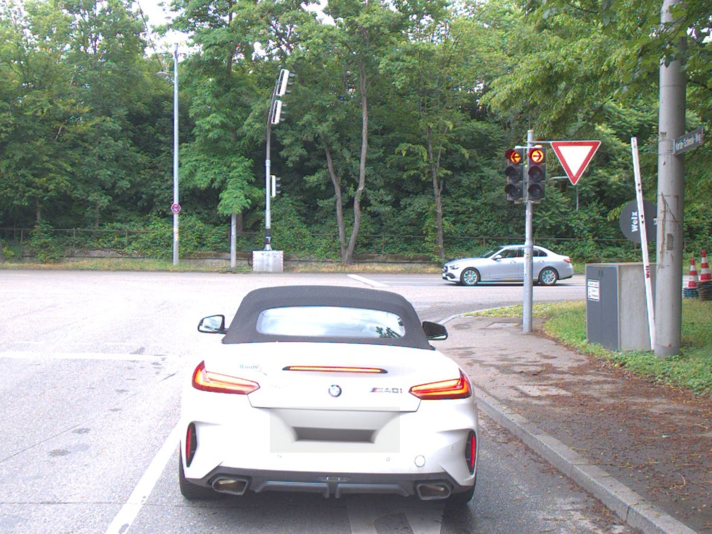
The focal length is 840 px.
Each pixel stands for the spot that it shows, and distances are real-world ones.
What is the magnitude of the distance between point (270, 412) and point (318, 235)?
36.8 m

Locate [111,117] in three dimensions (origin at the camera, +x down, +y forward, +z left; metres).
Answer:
(-7.77, 45.09, 13.35)

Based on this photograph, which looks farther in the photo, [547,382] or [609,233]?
[609,233]

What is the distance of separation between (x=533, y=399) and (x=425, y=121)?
31.6 meters

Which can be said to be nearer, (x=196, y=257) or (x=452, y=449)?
(x=452, y=449)

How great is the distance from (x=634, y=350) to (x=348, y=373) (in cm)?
806

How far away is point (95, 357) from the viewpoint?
11.5m

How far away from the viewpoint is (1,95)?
1541 inches

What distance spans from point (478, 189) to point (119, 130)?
18541 millimetres

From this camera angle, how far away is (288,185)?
1717 inches

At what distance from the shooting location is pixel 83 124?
1745 inches

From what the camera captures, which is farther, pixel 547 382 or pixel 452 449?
pixel 547 382

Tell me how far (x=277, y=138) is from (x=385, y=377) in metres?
36.3

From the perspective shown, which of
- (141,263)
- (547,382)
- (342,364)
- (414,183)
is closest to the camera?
(342,364)

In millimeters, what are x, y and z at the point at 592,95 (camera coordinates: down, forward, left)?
(-3113, 16266, -4505)

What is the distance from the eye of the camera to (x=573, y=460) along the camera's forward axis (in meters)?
6.35

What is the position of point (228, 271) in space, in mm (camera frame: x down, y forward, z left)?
(206, 38550, 5896)

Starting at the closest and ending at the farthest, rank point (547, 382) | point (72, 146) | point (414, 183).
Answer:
point (547, 382) → point (414, 183) → point (72, 146)

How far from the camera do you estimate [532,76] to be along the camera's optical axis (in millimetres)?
16410

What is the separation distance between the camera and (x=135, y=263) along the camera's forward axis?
39374mm

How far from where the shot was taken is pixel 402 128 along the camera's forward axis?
41.4m

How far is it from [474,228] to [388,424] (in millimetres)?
37710

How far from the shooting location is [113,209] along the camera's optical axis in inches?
1672
